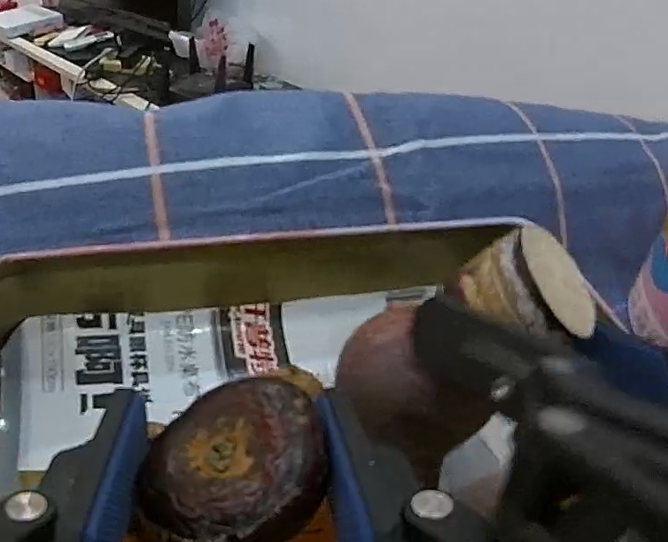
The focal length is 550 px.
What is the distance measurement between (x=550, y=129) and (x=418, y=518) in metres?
0.23

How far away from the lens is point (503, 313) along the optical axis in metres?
0.12

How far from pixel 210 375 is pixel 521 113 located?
19.6 centimetres

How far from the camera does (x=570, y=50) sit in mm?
856

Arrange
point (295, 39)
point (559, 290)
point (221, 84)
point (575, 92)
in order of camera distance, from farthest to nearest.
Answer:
point (295, 39) → point (221, 84) → point (575, 92) → point (559, 290)

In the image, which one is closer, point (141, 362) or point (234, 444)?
point (234, 444)

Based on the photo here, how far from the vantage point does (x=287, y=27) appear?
1260mm

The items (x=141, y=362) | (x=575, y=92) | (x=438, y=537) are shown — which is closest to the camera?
(x=438, y=537)

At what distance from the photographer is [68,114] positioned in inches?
7.68

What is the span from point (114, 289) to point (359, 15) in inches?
44.01

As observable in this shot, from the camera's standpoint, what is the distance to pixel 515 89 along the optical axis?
969mm

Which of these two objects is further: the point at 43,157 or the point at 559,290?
the point at 43,157

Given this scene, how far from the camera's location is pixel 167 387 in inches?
6.71

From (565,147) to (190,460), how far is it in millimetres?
234

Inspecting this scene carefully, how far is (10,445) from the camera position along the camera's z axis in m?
0.14

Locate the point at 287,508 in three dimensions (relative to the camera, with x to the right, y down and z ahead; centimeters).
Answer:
(-0.7, 4.2, 9.0)

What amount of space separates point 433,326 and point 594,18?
918 millimetres

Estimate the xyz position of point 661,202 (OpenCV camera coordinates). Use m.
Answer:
(0.189, -0.037, 0.267)

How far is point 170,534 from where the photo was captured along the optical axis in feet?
0.29

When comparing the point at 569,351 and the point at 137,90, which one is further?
the point at 137,90

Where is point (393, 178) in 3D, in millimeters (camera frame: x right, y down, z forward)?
(25, -38, 222)

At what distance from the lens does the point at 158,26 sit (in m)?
1.32

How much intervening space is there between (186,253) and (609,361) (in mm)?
129
